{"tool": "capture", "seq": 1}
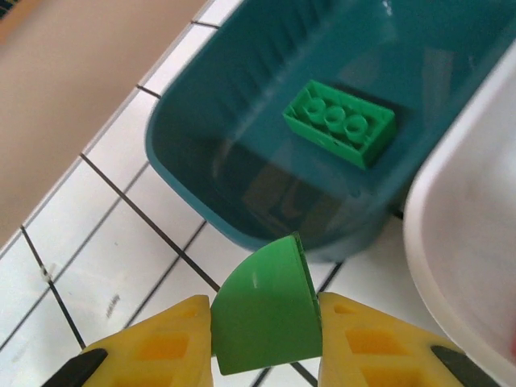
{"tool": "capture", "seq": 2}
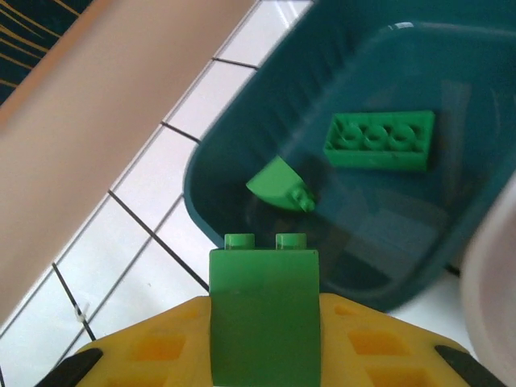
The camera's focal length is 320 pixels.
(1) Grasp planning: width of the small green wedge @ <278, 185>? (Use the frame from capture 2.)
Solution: 2.8 centimeters
